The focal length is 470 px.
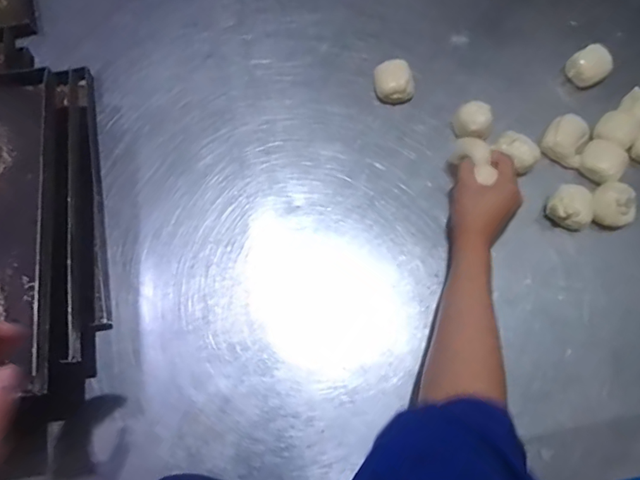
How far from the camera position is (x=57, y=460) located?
57.0 cm

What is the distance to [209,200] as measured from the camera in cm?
65.9

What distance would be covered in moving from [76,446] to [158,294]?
0.203 meters

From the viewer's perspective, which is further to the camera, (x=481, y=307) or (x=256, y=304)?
(x=256, y=304)

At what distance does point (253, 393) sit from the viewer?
580 mm

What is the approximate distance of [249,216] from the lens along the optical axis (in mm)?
652

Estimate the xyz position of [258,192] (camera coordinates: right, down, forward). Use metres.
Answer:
(-0.086, -0.066, 0.662)

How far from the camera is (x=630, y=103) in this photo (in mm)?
684

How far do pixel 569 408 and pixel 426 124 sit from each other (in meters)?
0.425

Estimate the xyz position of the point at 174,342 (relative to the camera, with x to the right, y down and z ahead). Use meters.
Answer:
(-0.185, 0.131, 0.603)

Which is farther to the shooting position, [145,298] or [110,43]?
[110,43]

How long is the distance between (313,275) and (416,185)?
0.640ft

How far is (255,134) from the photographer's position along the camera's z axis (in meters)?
0.688

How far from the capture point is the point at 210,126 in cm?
69.5

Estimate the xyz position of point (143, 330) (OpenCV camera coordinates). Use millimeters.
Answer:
(-228, 116, 613)

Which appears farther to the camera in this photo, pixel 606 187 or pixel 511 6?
pixel 511 6

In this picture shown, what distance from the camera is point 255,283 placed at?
0.623m

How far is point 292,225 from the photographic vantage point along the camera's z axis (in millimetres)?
650

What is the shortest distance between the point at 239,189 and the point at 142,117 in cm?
19.0

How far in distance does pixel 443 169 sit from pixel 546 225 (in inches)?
6.25

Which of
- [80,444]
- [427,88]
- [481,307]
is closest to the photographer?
[481,307]

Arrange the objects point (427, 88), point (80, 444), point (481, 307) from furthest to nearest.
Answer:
1. point (427, 88)
2. point (80, 444)
3. point (481, 307)

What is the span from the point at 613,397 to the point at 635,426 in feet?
0.124
